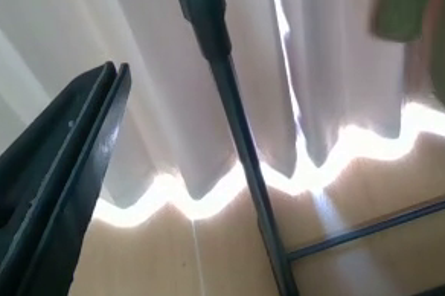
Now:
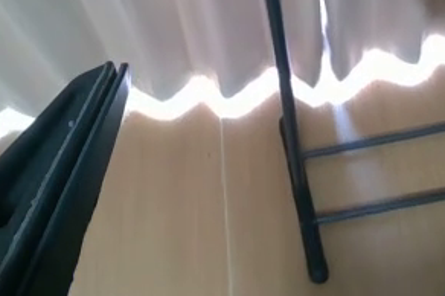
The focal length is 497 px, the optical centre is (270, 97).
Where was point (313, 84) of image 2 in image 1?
[289, 174]
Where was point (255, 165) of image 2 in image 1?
[236, 272]
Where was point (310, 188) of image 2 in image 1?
[299, 293]
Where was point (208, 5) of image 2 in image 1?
[166, 112]
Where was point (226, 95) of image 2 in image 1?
[195, 195]
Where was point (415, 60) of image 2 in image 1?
[395, 134]
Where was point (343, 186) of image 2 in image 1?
[335, 287]
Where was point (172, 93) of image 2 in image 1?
[135, 199]
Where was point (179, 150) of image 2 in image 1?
[149, 261]
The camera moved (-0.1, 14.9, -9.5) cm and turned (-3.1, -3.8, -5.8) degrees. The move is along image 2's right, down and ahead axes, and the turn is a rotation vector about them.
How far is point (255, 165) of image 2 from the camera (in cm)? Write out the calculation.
In image 1: (236, 272)
Lens distortion: small
Corrected for the turn = (236, 272) rotated by (3.1, 3.8, 5.8) degrees = (253, 239)
Parallax in y = 239 - 165 = 74 px
Pixels from centre = 239 - 97 = 142 px
Depth = (focal length * move down - pixels from centre * move ahead) / parallax = (497 * 14.9 - 142 * (-9.5)) / 74 = (7405.3 - (-1349)) / 74 = 8754.3 / 74 = 118.3 cm
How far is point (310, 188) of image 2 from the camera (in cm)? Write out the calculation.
In image 1: (299, 293)
Lens distortion: small
Corrected for the turn = (299, 293) rotated by (3.1, 3.8, 5.8) degrees = (313, 267)
Parallax in y = 267 - 188 = 79 px
Pixels from centre = 267 - 97 = 170 px
Depth = (focal length * move down - pixels from centre * move ahead) / parallax = (497 * 14.9 - 170 * (-9.5)) / 79 = (7405.3 - (-1615)) / 79 = 9020.3 / 79 = 114.2 cm
